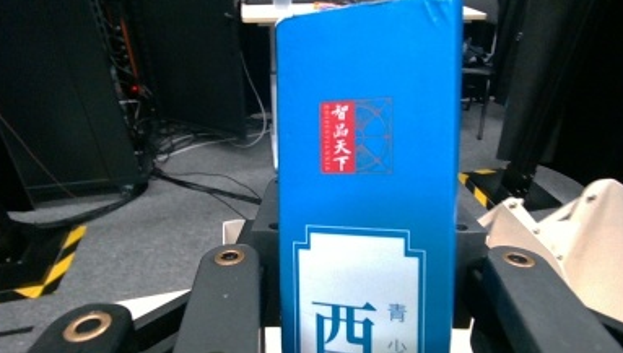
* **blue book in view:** yes
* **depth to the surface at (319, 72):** 6.7 cm
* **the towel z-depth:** towel not found
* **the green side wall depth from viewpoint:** green side wall not visible
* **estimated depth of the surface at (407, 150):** 6.5 cm
